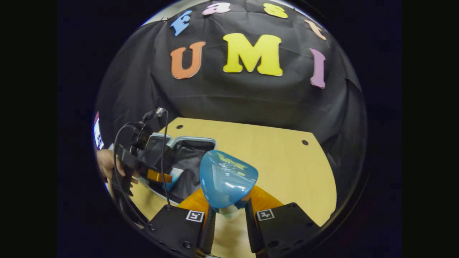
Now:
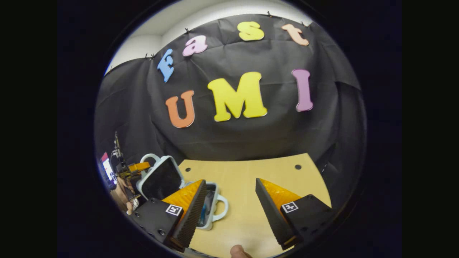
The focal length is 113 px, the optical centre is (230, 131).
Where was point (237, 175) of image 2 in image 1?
[236, 135]
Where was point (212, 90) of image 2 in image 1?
[227, 41]
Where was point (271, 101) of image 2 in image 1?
[288, 66]
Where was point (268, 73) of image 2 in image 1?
[287, 42]
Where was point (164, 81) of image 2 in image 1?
[174, 35]
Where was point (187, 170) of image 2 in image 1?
[178, 127]
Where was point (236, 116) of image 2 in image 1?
[249, 69]
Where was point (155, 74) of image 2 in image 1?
[166, 31]
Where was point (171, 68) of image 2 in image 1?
[186, 24]
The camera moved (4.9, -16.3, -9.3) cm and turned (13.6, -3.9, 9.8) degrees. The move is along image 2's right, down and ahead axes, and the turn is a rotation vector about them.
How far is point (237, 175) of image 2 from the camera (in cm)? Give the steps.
Same point in image 1: (236, 135)
Lens distortion: too large to triangulate
Depth by eye ≈ 70.3 cm
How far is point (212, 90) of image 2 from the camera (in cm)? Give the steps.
Same point in image 1: (227, 41)
Lens distortion: too large to triangulate
Depth by eye ≈ 74.5 cm
